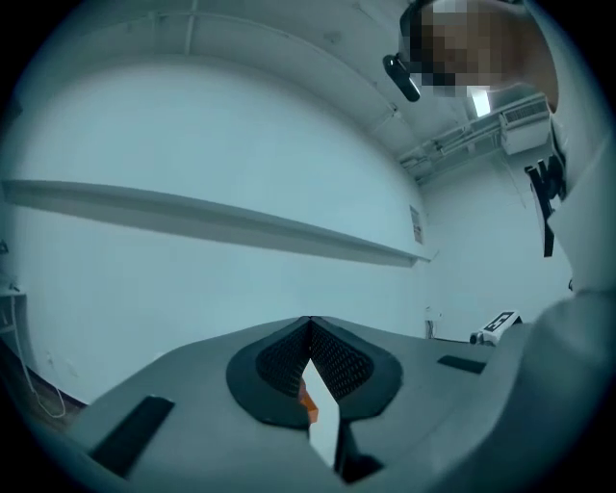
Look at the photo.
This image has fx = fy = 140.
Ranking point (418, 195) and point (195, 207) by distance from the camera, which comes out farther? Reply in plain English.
Of the two, point (418, 195) and point (195, 207), the farther is point (418, 195).
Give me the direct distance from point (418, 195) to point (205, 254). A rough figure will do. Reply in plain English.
As the crow flies, point (418, 195) to point (205, 254) is 3.20 m.
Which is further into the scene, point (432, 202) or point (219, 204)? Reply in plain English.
Of point (432, 202) and point (219, 204), the one sitting further away is point (432, 202).
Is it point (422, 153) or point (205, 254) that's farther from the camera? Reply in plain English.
Checking point (422, 153) against point (205, 254), the farther from the camera turns out to be point (422, 153).
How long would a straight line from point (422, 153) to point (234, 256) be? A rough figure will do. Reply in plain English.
The distance of point (422, 153) from point (234, 256) is about 2.92 m.
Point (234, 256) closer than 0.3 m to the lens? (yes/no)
no
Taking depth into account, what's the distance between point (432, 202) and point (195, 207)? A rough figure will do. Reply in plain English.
The vector from point (432, 202) to point (195, 207) has a length of 3.40 m.
